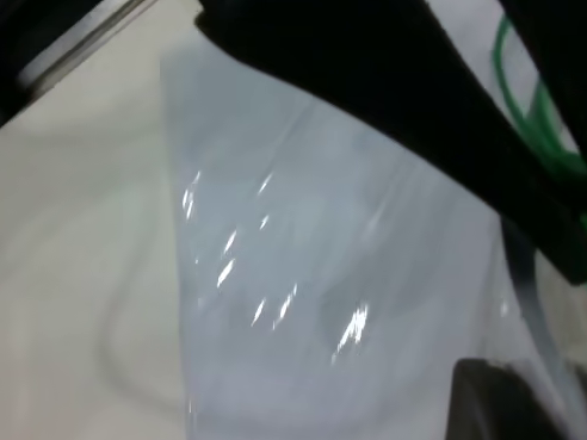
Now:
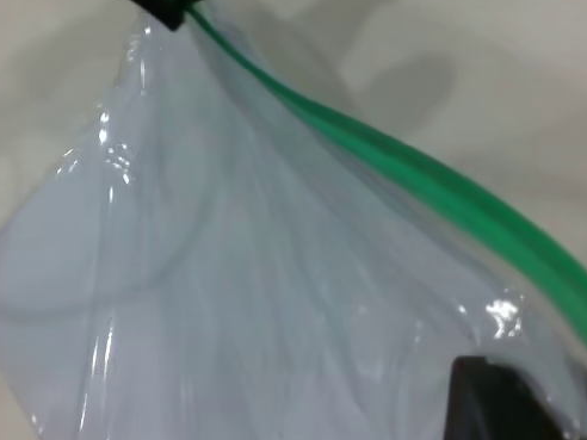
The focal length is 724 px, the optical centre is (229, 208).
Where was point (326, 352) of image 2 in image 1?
hidden
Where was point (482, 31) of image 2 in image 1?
out of view
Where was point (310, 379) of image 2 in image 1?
hidden
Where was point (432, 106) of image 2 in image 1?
out of view
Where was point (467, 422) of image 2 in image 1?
on the gripper
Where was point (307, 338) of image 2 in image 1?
hidden
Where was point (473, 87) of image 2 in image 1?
out of view
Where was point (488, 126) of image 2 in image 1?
out of view
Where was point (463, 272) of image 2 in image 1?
out of view
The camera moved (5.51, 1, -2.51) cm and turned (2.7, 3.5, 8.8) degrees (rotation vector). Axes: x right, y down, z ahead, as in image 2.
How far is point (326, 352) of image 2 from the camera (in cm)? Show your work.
In image 1: hidden, so can't triangulate
Depth ≈ 27.9 cm
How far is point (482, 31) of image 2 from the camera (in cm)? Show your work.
In image 1: out of view, so can't triangulate
Depth ≈ 30.4 cm
